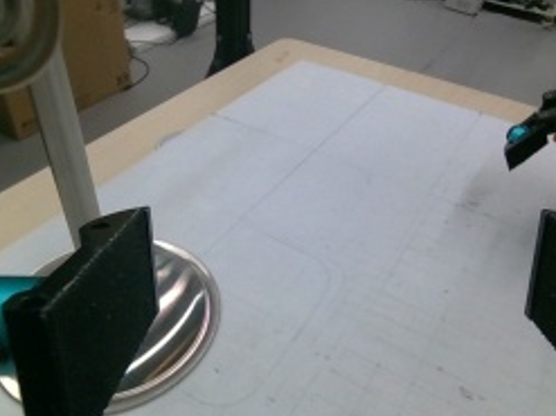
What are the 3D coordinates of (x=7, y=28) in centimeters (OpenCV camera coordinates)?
(-10.9, -7.3, 20.1)

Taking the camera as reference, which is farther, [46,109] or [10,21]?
[46,109]

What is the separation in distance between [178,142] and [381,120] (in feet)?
0.758

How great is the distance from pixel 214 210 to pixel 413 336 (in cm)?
19.4

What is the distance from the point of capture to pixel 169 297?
343mm

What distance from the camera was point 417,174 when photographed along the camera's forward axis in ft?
1.579

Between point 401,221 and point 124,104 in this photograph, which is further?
point 124,104

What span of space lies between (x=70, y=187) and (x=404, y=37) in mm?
2559

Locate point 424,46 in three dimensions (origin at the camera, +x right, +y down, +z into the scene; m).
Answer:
(0.745, -0.824, 2.460)

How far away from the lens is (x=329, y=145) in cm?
51.5

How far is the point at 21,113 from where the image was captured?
1610 mm

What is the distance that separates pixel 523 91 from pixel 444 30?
733 millimetres

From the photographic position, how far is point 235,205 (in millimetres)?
432

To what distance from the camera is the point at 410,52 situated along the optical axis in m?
2.382

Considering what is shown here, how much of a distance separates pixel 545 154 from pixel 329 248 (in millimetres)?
296

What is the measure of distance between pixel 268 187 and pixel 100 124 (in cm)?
146.2

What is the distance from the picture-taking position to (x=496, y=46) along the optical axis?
251.2cm

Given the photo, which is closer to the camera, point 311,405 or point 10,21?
point 10,21

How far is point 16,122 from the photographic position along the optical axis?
161.2 cm

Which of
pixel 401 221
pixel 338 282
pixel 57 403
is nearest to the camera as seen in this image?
pixel 57 403

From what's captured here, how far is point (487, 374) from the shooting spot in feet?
1.021

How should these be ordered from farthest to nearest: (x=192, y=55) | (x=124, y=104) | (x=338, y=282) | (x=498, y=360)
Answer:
(x=192, y=55) > (x=124, y=104) > (x=338, y=282) > (x=498, y=360)

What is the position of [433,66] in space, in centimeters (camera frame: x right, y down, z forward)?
(73.0, -66.5, 226.8)
